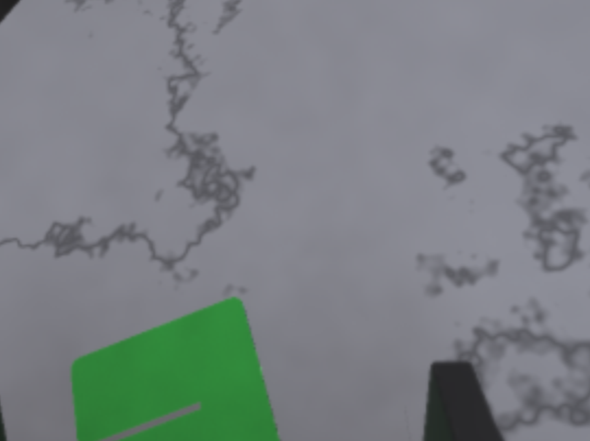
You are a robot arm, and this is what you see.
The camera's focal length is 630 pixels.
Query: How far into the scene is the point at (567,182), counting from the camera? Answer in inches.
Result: Relative to the camera, the point at (567,182) sits at a depth of 6.8 in.
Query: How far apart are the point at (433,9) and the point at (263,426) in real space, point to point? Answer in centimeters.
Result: The 3D distance between the point at (433,9) and the point at (263,426) comes to 14.3 cm.
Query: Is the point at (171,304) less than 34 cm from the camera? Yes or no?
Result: yes
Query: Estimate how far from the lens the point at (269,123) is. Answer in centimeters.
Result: The z-distance from the camera to the point at (269,123) is 20.7 cm.
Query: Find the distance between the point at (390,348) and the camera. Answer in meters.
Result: The range from the camera to the point at (390,348) is 0.166 m.
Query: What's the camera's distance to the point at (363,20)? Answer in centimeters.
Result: The point at (363,20) sits 21.6 cm from the camera.
